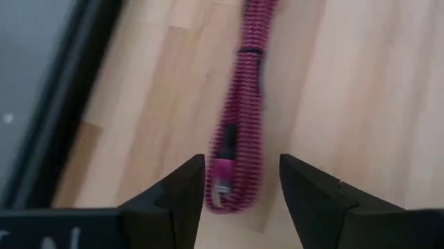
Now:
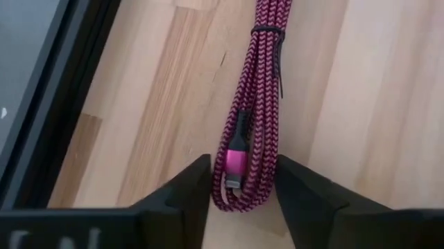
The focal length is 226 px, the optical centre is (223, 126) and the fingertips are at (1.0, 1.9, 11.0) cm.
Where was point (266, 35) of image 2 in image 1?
[250, 56]
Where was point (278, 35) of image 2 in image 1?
[261, 56]
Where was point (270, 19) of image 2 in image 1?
[254, 41]
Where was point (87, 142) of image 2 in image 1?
[89, 148]
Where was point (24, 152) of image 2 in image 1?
[33, 158]
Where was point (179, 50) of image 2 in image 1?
[171, 65]
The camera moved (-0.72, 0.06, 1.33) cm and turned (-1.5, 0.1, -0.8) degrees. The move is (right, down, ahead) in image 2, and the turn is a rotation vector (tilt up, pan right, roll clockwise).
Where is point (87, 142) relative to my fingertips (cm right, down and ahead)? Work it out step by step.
In image 1: (89, 148)
Lens distortion: small
Corrected for the turn = (89, 148) rotated by (1.5, -0.1, 0.8) degrees = (88, 140)
Parallax in y = 140 - 142 = -2 px, too small to triangulate
Depth ≈ 12.5 cm
Right of the camera = (x - centre x) × depth / focal length = (87 - 223) × 12.5 / 226 = -7.5 cm
Down from the camera = (y - centre y) × depth / focal length = (142 - 126) × 12.5 / 226 = 0.9 cm
From the fingertips = (right, down, depth) - fingertips = (-7.5, 0.9, 12.5) - (1.0, 1.9, 11.0) = (-8.5, -1.0, 1.5) cm
Between the fingers? no
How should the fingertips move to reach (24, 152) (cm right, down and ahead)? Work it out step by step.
In image 1: (33, 158)
Lens distortion: small
Corrected for the turn = (33, 158) rotated by (1.5, -0.1, 0.8) degrees = (33, 149)
Parallax in x = 33 - 24 = 9 px, too small to triangulate
Depth ≈ 11.2 cm
Right of the camera = (x - centre x) × depth / focal length = (24 - 223) × 11.2 / 226 = -9.9 cm
Down from the camera = (y - centre y) × depth / focal length = (152 - 126) × 11.2 / 226 = 1.3 cm
From the fingertips = (right, down, depth) - fingertips = (-9.9, 1.3, 11.2) - (1.0, 1.9, 11.0) = (-10.9, -0.6, 0.2) cm
Between the fingers? no
